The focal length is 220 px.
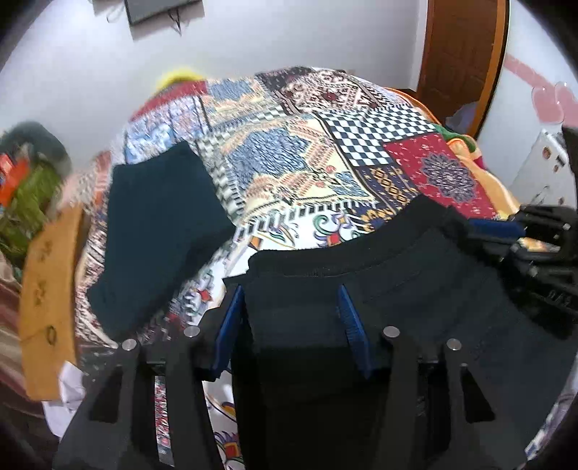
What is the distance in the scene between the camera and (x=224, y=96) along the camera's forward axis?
46.4cm

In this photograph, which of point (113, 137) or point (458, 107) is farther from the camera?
point (458, 107)

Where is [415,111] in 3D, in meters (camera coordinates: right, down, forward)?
(0.273, -0.265, 0.373)

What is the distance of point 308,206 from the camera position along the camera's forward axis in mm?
212

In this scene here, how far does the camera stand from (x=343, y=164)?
287 mm

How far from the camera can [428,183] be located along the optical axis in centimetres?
29.1

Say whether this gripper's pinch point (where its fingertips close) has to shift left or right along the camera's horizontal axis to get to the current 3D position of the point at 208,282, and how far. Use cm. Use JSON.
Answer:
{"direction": "left", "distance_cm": 7.5}

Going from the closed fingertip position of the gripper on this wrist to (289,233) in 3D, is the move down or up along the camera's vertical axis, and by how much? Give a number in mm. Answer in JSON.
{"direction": "up", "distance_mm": 35}

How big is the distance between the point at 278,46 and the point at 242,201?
4.453 feet

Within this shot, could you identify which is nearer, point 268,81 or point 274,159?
point 274,159

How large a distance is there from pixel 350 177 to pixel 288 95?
0.32 m

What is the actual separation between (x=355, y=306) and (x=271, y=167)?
0.20 meters

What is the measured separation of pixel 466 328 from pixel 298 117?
36.4 centimetres

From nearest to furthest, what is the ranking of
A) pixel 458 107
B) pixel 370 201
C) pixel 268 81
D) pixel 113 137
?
pixel 370 201 → pixel 268 81 → pixel 113 137 → pixel 458 107

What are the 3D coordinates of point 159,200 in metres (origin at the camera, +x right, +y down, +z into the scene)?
(-0.203, -0.051, 0.302)

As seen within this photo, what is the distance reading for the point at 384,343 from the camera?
69 mm

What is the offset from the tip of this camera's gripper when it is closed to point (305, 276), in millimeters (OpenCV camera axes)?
(10, -8, 8)

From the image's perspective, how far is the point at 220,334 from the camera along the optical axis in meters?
0.08

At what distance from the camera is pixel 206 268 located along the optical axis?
0.21m

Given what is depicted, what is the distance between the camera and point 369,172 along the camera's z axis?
29.1 cm

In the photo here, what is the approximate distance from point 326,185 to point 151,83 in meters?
1.27

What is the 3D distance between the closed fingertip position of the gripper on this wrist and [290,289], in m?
0.002

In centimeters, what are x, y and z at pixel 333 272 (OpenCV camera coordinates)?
(2.9, 2.6, 14.4)

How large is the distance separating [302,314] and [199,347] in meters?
0.07

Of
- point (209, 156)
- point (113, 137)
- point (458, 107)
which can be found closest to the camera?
point (209, 156)

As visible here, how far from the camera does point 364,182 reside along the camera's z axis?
0.906 feet

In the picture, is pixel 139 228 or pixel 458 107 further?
pixel 458 107
